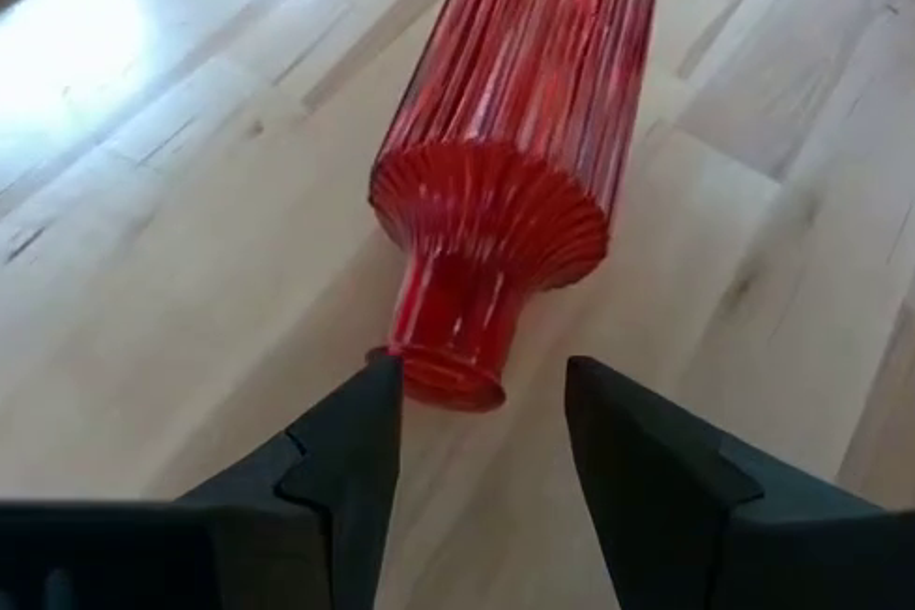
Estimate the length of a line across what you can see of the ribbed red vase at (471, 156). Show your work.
Physical size ≈ 4.9 cm
Opposite edges: (385, 138), (615, 188)
Apparent size = √((615 − 385)² + (188 − 138)²) = 235 px
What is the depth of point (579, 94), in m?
0.126
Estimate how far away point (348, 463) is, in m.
0.067
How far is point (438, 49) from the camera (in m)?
0.133
